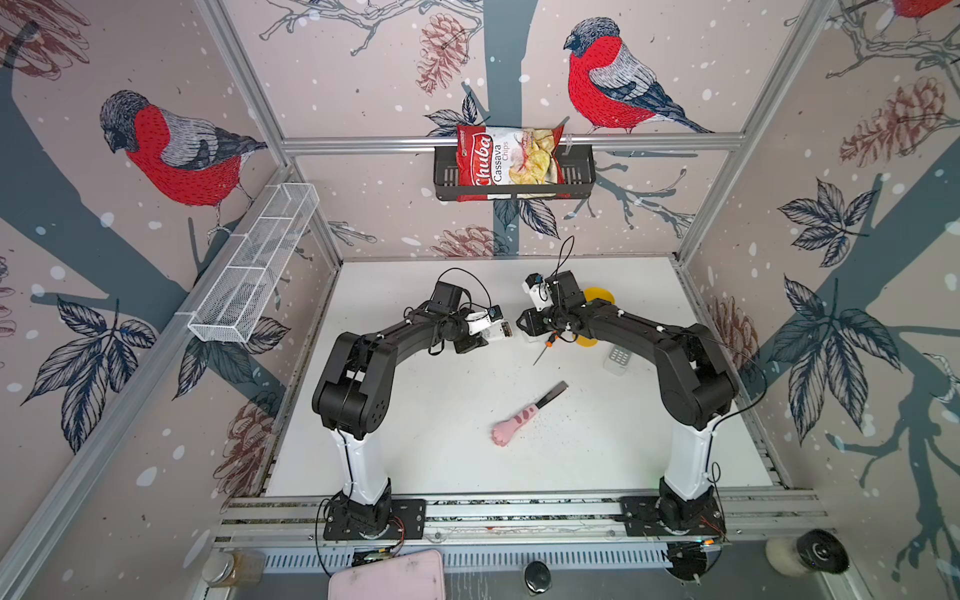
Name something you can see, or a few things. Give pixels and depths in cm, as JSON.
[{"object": "red cassava chips bag", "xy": [492, 162], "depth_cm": 88.8}]
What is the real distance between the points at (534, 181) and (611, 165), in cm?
28.6
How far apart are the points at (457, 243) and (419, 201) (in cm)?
20.1
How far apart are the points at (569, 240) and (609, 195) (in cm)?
41.4
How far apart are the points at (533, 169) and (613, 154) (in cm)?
27.5
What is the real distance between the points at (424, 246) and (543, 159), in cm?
54.0
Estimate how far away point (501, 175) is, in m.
0.894
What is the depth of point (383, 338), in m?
0.573
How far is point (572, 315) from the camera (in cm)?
74.3
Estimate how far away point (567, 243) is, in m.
0.774
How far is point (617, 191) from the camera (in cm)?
109.8
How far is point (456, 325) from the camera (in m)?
0.852
